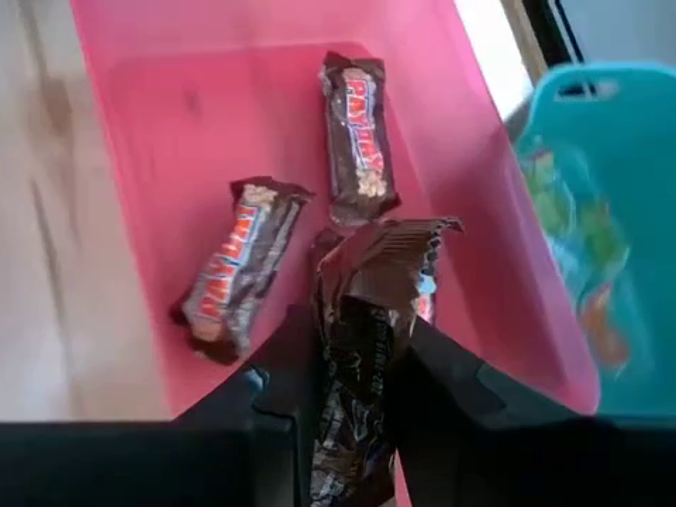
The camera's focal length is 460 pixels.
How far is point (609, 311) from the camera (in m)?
0.298
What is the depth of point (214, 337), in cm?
20.3
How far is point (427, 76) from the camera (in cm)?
26.5
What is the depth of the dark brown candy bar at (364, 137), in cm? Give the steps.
Real size: about 3.4 cm
Edges: (328, 140), (386, 136)
Size in pixels = sqrt((386 - 328)^2 + (140 - 136)^2) = 58 px
Depth = focal length * real size / size in pixels = 460 * 3.4 / 58 = 27.0 cm
